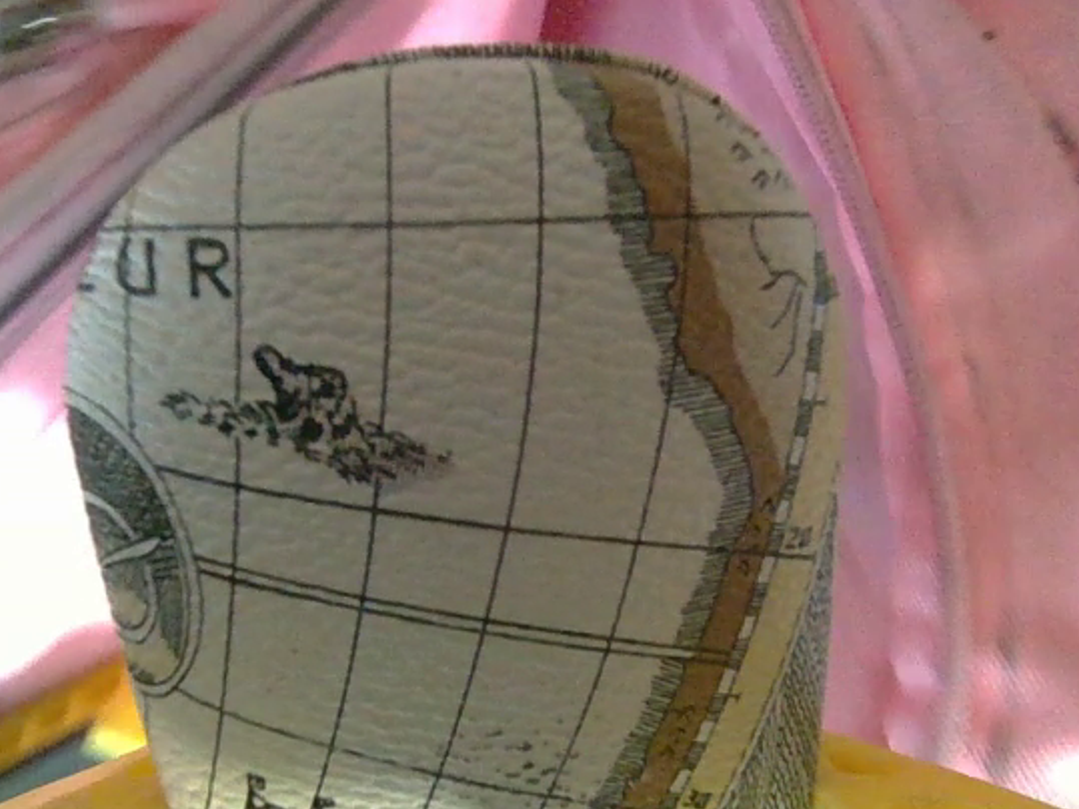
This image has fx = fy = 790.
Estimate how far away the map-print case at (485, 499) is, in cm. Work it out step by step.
Real span ~ 5.9 cm
Edges: (85, 499), (835, 499)
Apparent span = 835 - 85 = 750 px
Depth = focal length * real span / apparent span = 790 * 5.9 / 750 = 6.2 cm
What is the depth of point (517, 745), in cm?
6.2
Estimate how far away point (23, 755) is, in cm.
17.6
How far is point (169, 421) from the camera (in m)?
0.060
